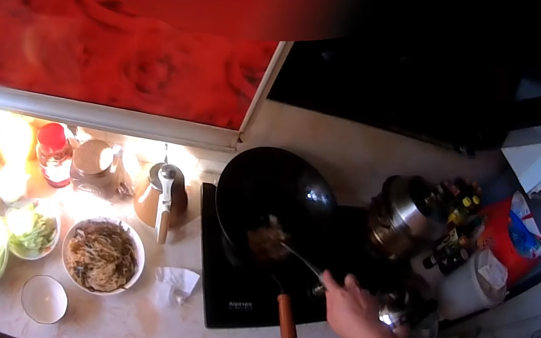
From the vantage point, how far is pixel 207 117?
0.295 m

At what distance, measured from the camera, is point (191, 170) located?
0.859m

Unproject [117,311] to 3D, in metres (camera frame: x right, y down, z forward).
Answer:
(-0.346, 0.335, 0.585)

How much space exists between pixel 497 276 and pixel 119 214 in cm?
108.7

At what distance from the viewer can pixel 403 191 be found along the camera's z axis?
2.451 ft

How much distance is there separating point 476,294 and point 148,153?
42.99 inches

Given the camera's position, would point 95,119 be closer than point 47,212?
Yes

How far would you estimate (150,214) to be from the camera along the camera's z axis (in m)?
0.715

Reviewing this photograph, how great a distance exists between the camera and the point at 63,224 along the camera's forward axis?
0.622m

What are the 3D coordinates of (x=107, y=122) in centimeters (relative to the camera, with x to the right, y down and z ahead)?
(-17.7, -4.8, 29.5)

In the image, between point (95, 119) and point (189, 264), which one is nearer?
point (95, 119)

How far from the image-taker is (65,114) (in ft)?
0.887

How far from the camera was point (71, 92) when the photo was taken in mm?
244

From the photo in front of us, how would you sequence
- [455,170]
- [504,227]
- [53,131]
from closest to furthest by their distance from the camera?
[53,131]
[504,227]
[455,170]

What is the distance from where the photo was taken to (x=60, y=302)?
527 millimetres

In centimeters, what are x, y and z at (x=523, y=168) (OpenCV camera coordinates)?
(69.3, 1.8, 62.8)

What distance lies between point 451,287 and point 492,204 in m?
0.331

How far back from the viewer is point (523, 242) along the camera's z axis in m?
0.755

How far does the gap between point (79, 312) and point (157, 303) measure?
0.649 feet

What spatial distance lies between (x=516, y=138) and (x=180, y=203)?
3.067ft

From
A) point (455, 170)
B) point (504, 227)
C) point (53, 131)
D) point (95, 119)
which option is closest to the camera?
point (95, 119)

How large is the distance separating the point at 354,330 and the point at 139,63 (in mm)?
439
